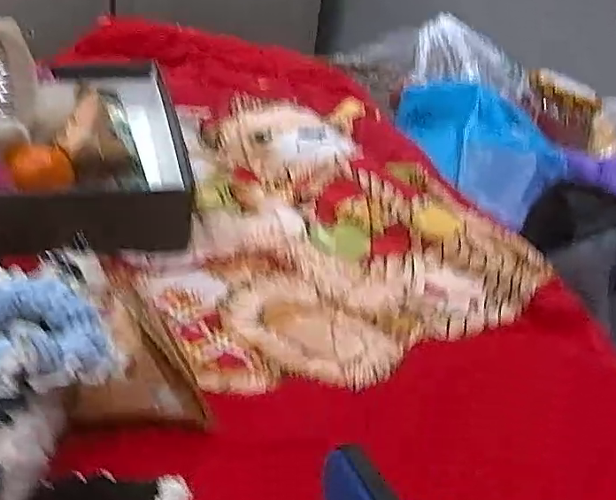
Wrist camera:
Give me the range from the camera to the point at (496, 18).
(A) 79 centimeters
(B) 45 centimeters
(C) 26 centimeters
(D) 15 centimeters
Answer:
A
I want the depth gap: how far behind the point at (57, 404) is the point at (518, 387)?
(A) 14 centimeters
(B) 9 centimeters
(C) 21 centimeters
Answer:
B
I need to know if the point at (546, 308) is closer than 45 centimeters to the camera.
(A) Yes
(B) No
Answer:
A
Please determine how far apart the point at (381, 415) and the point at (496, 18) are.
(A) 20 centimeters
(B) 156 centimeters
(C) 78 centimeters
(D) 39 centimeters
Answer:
C
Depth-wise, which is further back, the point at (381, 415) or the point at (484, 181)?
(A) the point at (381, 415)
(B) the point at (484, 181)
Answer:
B
